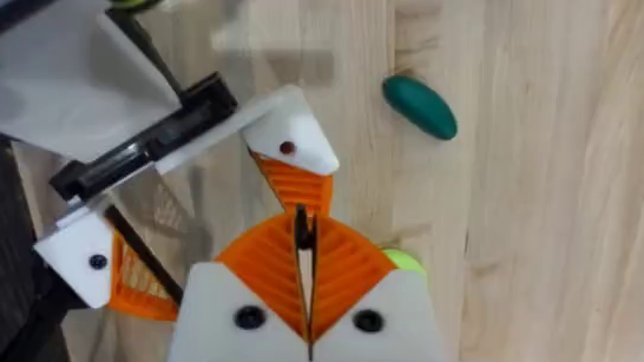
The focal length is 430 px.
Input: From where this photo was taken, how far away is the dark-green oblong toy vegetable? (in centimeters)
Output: 40.9 centimetres
